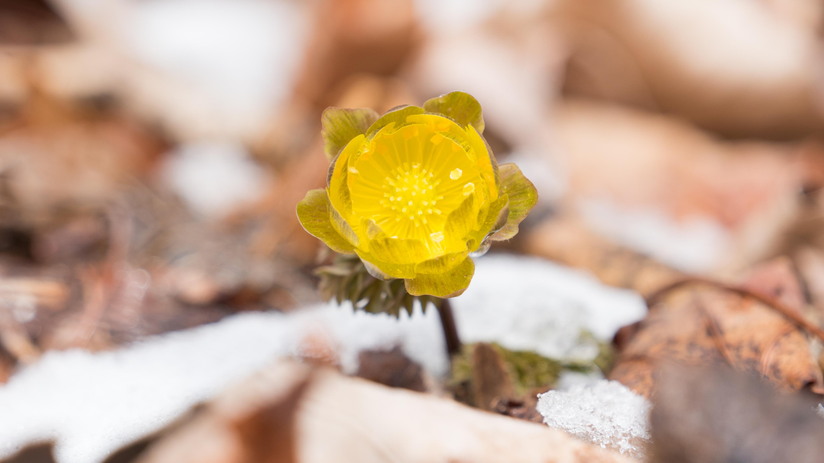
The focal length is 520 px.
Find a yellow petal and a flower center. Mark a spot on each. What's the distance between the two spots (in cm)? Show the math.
Yellow petal: at (342, 176), depth ~ 7.9 cm
Flower center: at (412, 184), depth ~ 8.4 cm
Gap across the image ~ 1.1 cm
Depth gap = 8.4 - 7.9 = 0.5 cm
Distance = sqrt(gap across the image**2 + depth gap**2) = sqrt(1.1**2 + 0.5**2) = 1.2 cm
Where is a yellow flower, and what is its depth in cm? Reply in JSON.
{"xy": [416, 192], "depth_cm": 8.3}
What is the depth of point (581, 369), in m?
0.104
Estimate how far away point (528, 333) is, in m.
0.119
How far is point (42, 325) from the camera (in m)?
0.125
